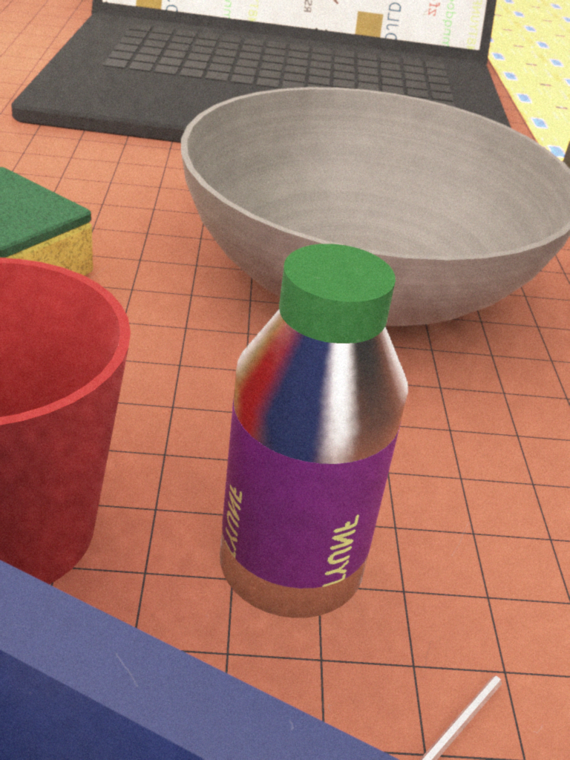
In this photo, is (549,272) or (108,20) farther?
(108,20)

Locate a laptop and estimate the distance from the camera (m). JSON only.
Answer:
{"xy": [254, 50], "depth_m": 0.706}

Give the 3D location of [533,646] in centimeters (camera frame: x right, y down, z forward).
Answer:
(8.1, 8.7, 28.2)

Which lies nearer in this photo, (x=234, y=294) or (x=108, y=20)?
(x=234, y=294)

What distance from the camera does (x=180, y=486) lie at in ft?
1.06

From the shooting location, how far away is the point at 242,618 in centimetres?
27.9

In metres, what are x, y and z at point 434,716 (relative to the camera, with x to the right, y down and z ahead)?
(0.044, 0.100, 0.258)

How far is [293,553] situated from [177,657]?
13.7 cm

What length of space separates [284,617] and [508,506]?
0.342ft

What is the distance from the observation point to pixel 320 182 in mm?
499

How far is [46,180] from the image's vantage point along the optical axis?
510 mm

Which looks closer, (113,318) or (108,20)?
(113,318)

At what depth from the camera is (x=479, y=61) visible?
2.458 ft

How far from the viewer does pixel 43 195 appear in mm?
420

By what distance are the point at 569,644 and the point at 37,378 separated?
7.83 inches

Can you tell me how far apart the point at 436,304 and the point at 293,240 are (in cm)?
6.8

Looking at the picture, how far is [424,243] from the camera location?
484mm

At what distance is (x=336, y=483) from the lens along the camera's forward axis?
0.804ft
